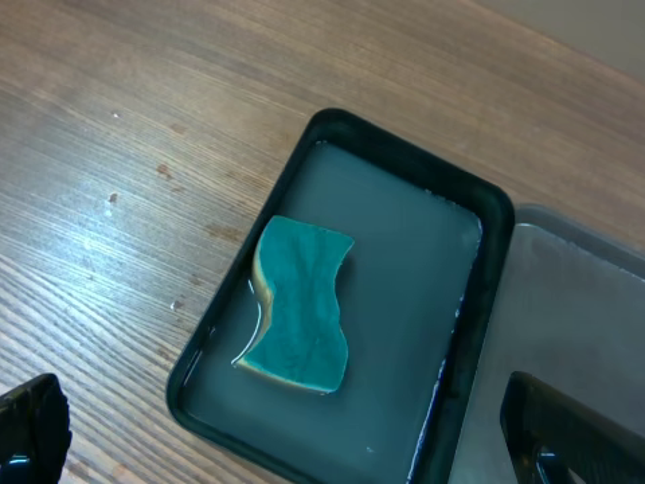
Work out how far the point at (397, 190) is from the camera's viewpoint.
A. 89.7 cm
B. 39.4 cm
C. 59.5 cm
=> B. 39.4 cm
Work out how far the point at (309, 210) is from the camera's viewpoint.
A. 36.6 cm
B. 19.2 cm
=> A. 36.6 cm
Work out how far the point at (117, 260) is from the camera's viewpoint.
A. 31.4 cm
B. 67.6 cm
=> A. 31.4 cm
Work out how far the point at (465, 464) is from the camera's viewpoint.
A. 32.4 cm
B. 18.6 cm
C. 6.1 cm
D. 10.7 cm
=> A. 32.4 cm
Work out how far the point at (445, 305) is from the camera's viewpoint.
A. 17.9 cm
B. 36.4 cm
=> B. 36.4 cm
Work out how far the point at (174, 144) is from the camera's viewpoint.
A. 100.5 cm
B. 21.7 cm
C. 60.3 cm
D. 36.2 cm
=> D. 36.2 cm
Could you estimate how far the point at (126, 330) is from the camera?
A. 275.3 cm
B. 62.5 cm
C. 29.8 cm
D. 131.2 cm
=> C. 29.8 cm
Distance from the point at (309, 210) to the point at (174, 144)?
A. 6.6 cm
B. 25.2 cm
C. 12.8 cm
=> C. 12.8 cm
